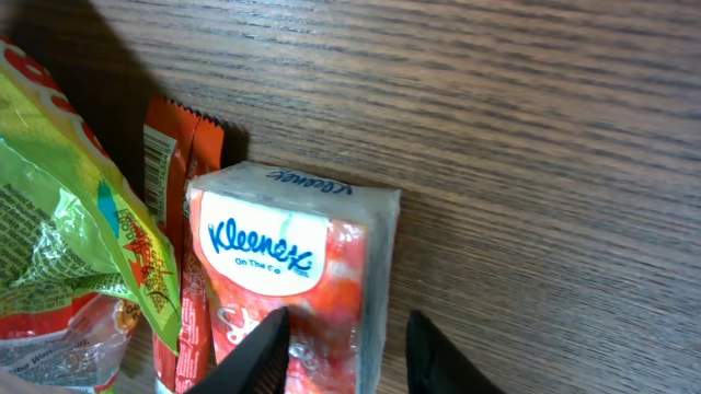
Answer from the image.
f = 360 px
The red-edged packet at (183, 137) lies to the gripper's left.
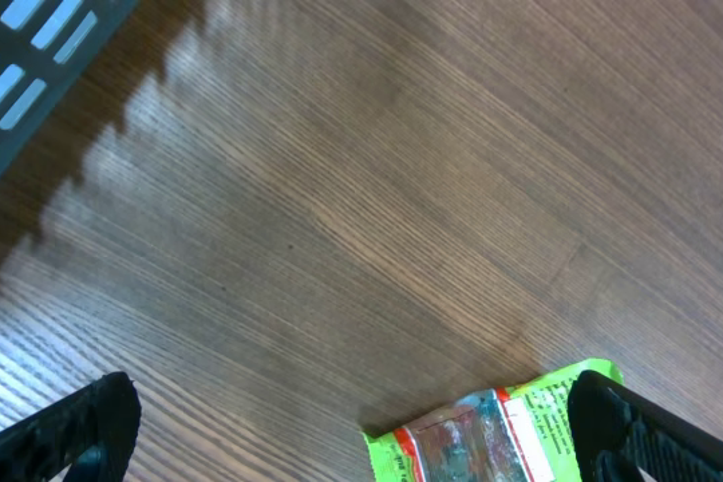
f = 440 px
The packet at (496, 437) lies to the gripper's right.
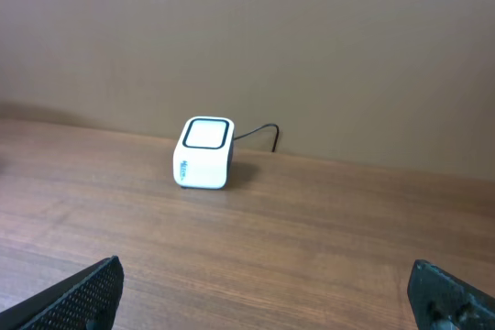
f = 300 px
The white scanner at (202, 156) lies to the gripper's left.
